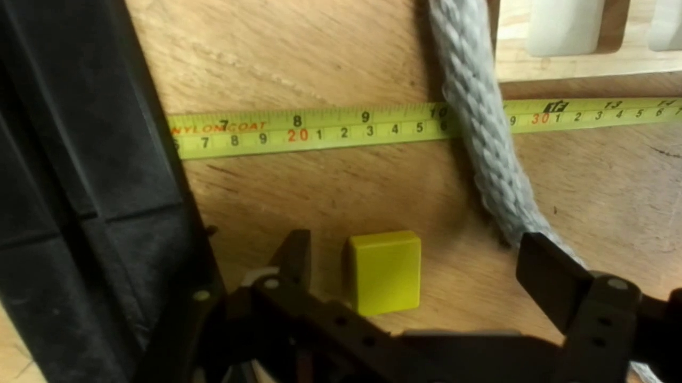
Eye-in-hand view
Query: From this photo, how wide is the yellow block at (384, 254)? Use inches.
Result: 1.1 in
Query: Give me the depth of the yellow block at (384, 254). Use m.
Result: 0.150 m
